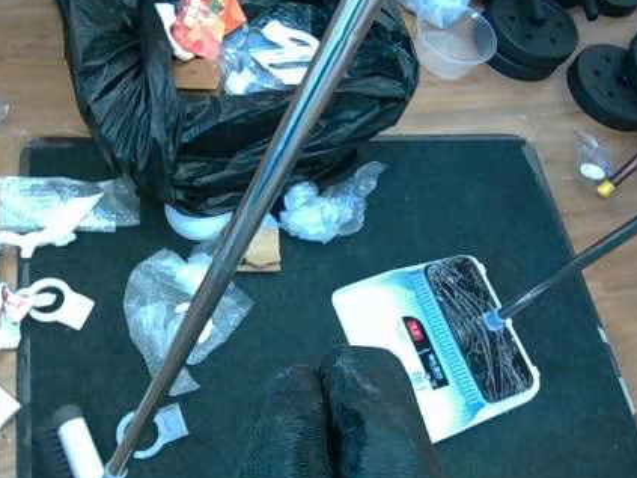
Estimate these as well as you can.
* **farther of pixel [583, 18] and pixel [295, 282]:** pixel [583, 18]
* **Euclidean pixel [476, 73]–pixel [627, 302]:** 20.0 inches
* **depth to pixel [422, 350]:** 35.2 inches
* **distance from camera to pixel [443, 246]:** 39.4 inches
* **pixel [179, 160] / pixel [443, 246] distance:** 17.7 inches
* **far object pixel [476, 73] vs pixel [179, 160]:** pixel [476, 73]
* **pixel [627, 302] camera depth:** 42.0 inches
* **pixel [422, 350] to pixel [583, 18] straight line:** 35.4 inches
